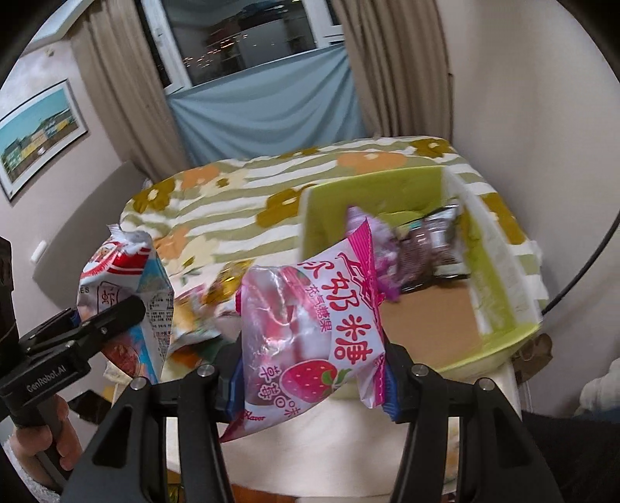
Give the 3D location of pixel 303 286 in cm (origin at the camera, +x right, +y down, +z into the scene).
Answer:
(-0.3, 1.0, 9.9)

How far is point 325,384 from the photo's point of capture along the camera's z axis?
8.4cm

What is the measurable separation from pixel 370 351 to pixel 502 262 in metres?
0.232

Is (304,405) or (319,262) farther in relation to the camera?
(319,262)

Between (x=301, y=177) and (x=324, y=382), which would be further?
(x=301, y=177)

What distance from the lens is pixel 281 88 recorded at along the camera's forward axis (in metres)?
1.165

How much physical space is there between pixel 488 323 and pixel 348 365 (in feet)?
0.885

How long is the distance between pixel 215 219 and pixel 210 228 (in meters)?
0.050

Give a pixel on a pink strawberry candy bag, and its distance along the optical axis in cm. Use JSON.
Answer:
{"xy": [314, 329], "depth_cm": 8.7}

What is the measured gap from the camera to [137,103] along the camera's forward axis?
0.920 m

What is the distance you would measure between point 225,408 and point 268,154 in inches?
64.82

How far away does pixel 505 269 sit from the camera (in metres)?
0.202

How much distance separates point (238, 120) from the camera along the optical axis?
1301 mm

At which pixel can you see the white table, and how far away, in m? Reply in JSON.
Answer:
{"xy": [310, 445], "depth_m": 0.230}

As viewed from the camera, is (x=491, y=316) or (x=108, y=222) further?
(x=108, y=222)

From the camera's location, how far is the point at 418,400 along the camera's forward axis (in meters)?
0.064

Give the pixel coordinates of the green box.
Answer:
[492, 348]

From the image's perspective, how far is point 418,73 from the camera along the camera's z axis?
910mm

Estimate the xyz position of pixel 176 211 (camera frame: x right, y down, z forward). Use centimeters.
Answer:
(-71.4, -27.4, 110.1)

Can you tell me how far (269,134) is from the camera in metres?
1.386
